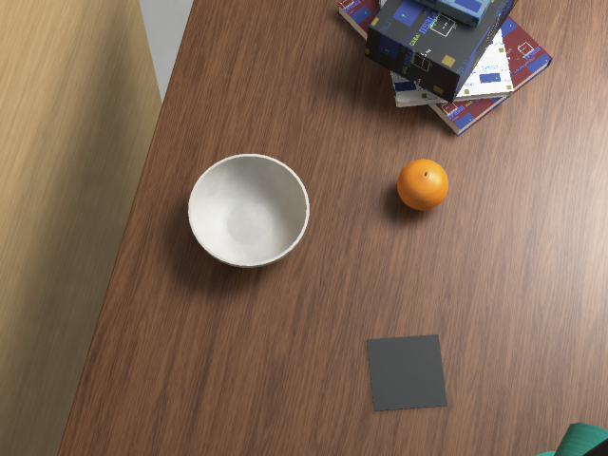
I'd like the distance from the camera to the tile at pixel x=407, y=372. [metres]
1.24 m
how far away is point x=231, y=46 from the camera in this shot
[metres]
1.39 m
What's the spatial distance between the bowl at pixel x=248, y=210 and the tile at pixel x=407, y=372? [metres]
0.27 m
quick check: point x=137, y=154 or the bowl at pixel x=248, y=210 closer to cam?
the bowl at pixel x=248, y=210
